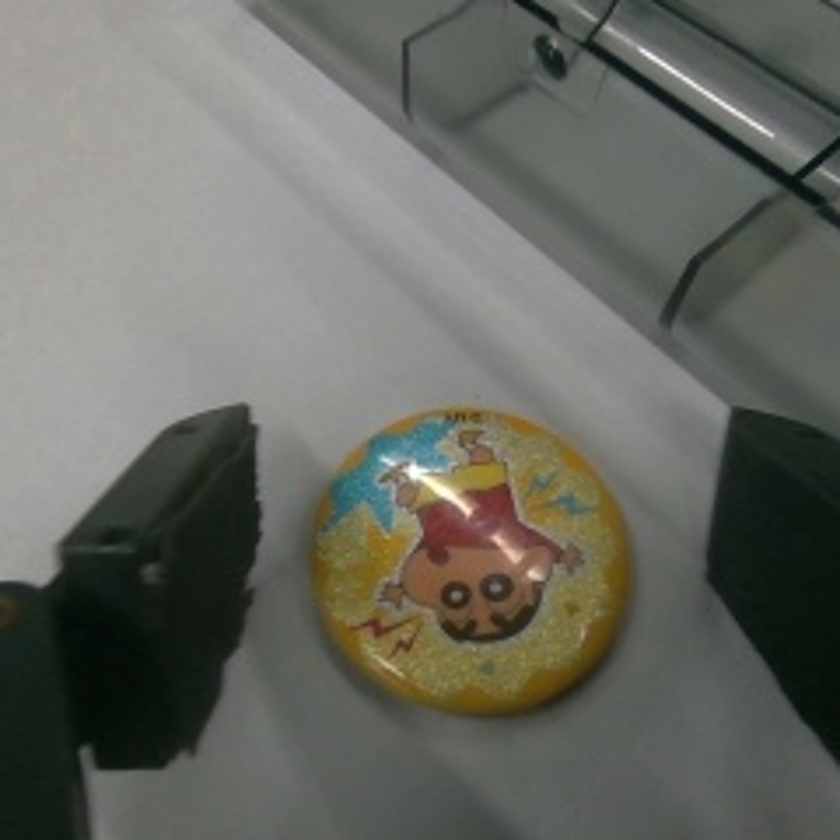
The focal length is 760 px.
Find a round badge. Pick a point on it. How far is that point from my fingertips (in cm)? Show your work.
Where the fingertips would meet: at (468, 463), depth ≈ 11.2 cm
Round badge: at (467, 568), depth ≈ 10.4 cm
Forward = object depth - fingertip depth = 10.4 - 11.2 = -0.8 cm
Right of the fingertips ≈ -0.1 cm
Down from the fingertips ≈ 1.4 cm
Straight-line distance = √(forward² + right² + down²) = √((-0.8)² + (-0.1)² + 1.4²) = 1.6 cm
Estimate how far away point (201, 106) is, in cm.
15.3
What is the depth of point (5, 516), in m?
0.113
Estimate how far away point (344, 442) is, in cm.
11.9
